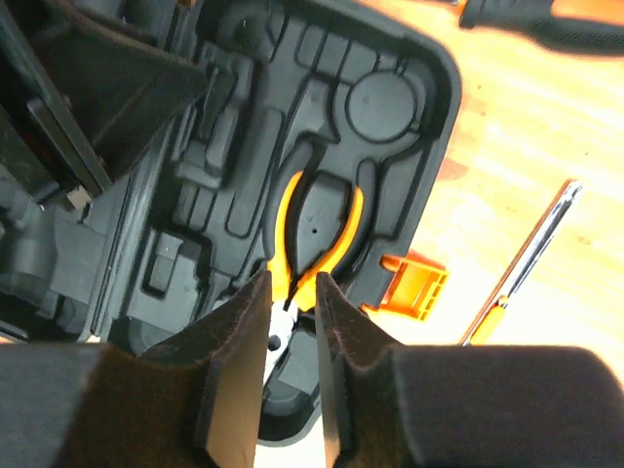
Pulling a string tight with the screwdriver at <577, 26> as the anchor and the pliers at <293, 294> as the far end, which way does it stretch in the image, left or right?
left
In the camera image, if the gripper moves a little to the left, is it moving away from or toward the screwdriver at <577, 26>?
away from
